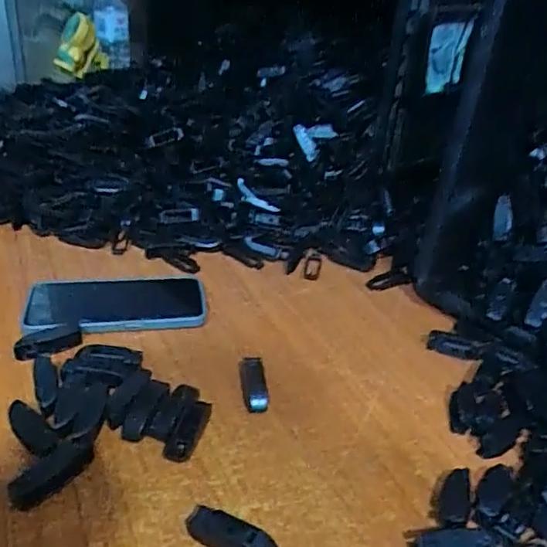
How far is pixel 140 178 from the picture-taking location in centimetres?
70.4

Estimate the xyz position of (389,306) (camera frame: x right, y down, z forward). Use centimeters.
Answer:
(12.5, 3.5, 60.8)

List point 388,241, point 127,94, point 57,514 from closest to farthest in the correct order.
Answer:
point 57,514, point 388,241, point 127,94

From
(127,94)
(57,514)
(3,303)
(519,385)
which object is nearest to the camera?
(57,514)

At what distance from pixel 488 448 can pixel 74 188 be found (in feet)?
1.737

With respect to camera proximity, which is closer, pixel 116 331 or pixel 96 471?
pixel 96 471

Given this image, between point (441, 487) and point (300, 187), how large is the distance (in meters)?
0.426

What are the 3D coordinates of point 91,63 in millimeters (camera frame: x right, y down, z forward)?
(-336, -388, 1042)

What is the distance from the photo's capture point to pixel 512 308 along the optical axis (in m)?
0.527

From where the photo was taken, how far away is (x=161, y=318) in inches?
20.67

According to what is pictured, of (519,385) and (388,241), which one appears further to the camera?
(388,241)

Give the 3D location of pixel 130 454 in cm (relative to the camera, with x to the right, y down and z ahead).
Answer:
(-10.1, 12.8, 39.7)

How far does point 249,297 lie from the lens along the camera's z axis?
59.4cm

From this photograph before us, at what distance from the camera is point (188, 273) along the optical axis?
0.607 meters

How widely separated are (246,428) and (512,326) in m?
0.269

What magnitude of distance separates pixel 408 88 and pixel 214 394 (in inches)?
20.30

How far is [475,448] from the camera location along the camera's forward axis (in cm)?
43.3

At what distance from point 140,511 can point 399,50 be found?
0.639m

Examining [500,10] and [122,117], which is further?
[122,117]

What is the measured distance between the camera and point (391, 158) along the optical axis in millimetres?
801

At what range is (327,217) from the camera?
2.333ft

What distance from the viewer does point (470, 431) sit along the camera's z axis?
442 mm

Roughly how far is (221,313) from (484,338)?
254 mm
